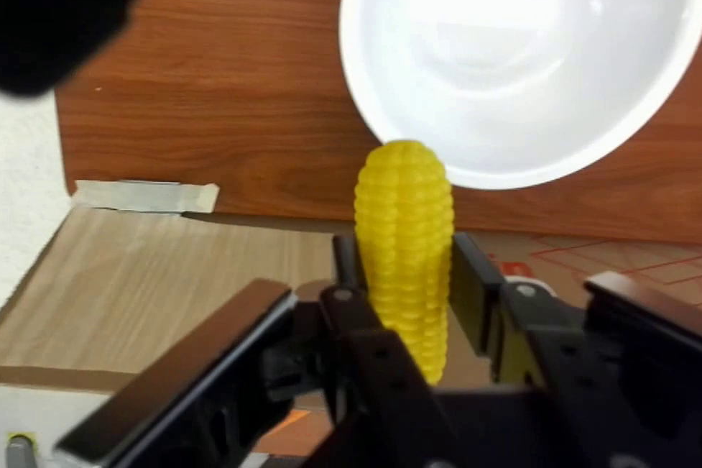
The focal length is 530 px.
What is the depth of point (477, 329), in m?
0.14
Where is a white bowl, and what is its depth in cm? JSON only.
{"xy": [517, 49], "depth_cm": 38.6}
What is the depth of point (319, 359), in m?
0.12
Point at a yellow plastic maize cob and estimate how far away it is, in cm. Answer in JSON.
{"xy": [402, 206], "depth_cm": 16.0}
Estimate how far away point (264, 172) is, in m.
0.44
